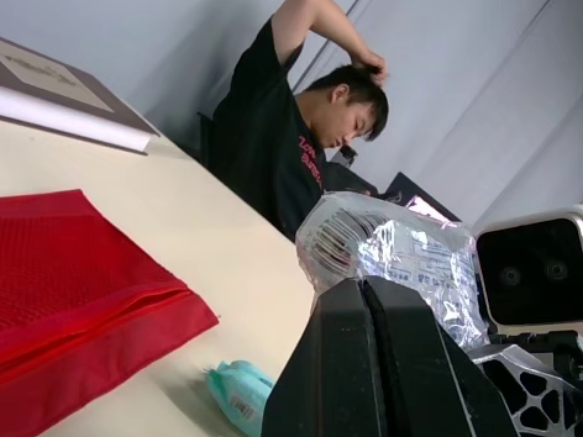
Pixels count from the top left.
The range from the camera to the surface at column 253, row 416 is 30.0 cm.
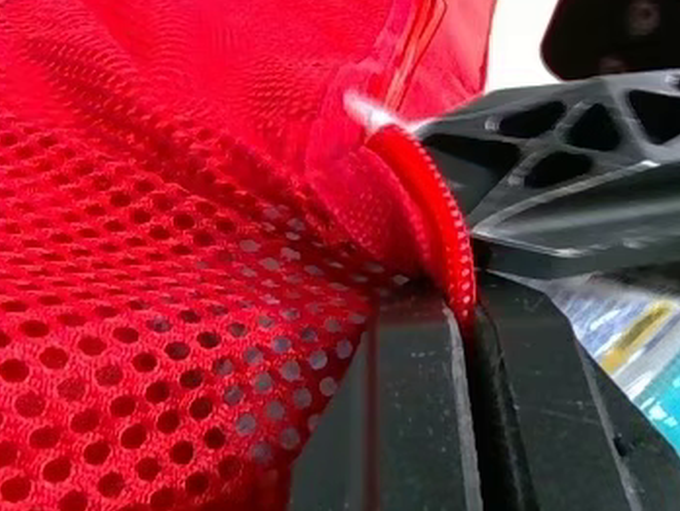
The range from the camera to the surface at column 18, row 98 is 14.2 cm.
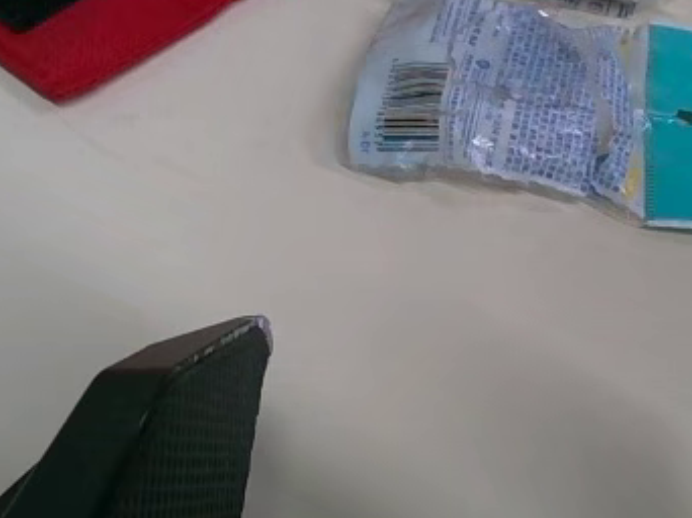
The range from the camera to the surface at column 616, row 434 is 13.8 cm.
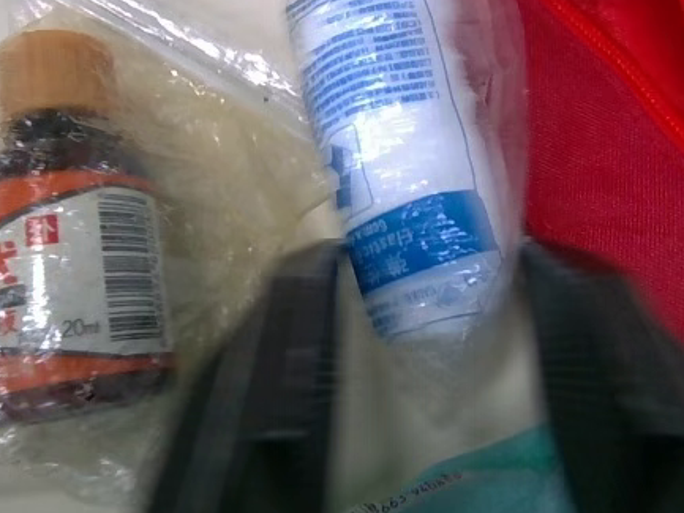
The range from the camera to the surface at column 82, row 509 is 9.6 cm.
